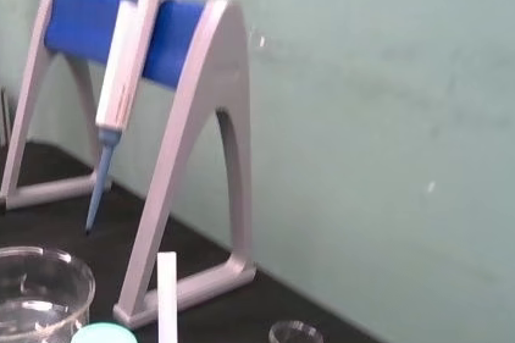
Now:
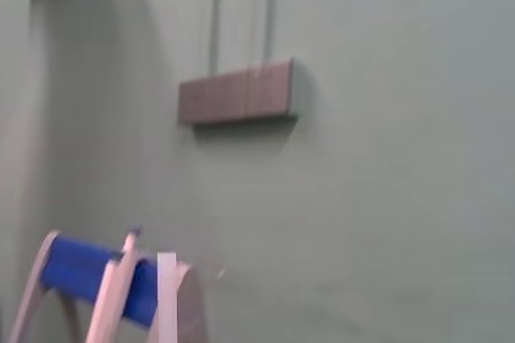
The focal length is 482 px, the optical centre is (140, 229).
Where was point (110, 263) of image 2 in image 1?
[124, 3]
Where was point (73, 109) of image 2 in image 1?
out of view
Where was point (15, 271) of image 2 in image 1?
[27, 53]
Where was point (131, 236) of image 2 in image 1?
out of view
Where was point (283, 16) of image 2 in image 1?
out of view
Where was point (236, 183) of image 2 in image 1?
out of view
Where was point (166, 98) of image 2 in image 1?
out of view
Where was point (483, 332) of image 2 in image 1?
out of view
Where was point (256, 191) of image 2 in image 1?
out of view
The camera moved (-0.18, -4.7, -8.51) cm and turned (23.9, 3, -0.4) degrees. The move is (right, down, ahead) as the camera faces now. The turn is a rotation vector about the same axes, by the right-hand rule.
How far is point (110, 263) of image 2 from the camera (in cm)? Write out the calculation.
Same point in image 1: (124, 3)
Lens distortion: small
With the camera's turn undone = (124, 3) rotated by (-23.9, -3, 0.4) degrees = (102, 218)
Shift in y = 218 − 263 = -45 px
Pixels from centre = 218 − 229 = -11 px
Depth = (focal length × move down − pixels from centre × move ahead) / shift = (482 × (-4.7) − (-11) × (-8.51)) / (-45) = (-2265.4 − 93.61) / (-45) = -2359.01 / (-45) = 52.4 cm
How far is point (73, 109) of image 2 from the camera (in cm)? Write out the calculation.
Same point in image 1: out of view, so can't triangulate
Estimated depth ≈ 134.6 cm
